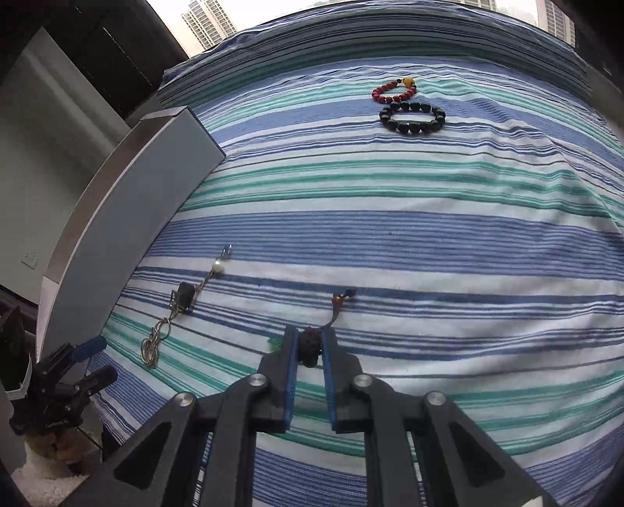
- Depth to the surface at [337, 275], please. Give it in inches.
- 6.9 inches.
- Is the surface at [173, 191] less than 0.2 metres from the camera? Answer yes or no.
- No.
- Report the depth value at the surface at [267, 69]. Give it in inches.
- 16.0 inches.
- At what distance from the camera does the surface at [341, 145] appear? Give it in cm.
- 23.5 centimetres.
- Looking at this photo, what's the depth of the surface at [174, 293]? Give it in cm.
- 21.6 centimetres.
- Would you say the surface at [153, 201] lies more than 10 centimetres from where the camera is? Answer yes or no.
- Yes.
